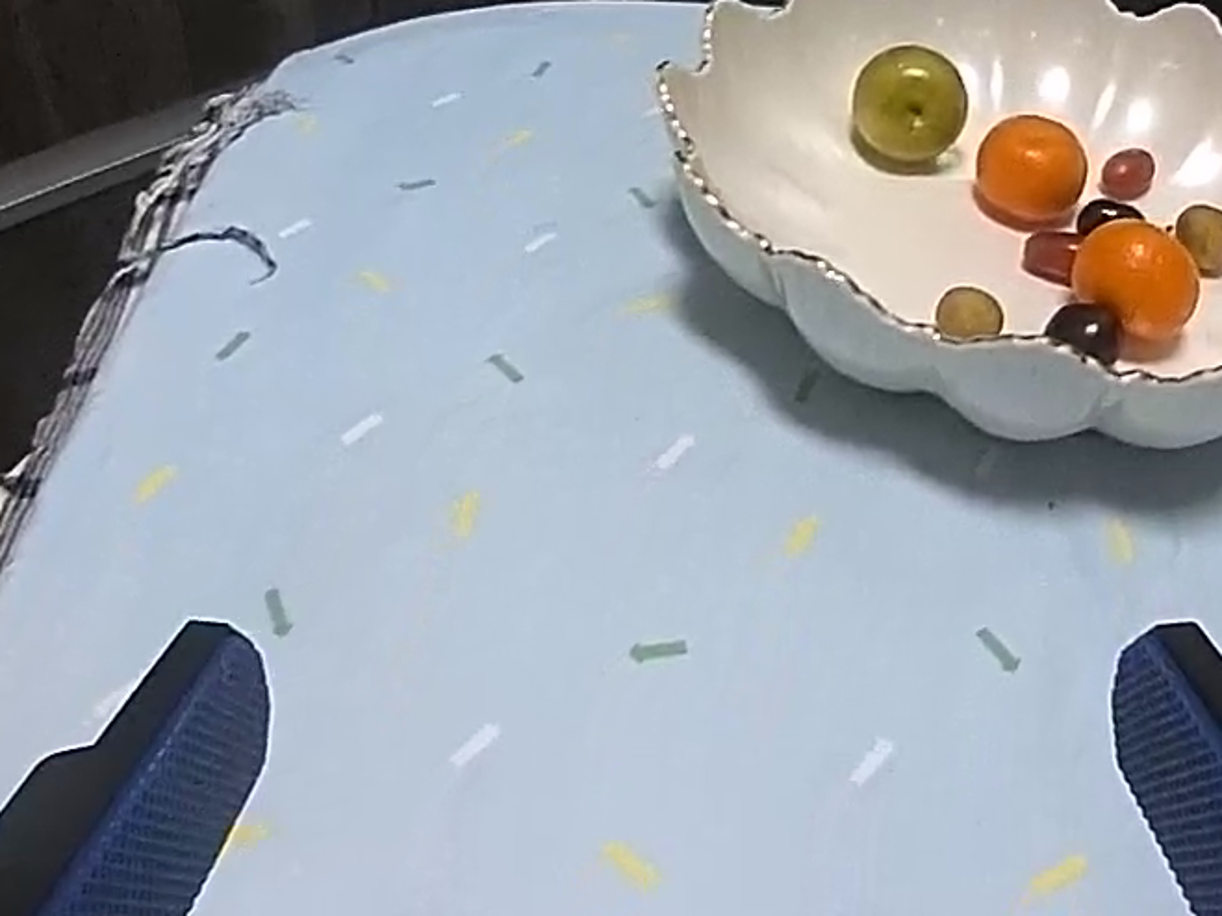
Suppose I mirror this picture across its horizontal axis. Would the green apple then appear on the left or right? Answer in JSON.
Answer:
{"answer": "right"}
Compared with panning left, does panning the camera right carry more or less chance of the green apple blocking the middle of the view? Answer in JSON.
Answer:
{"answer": "more"}
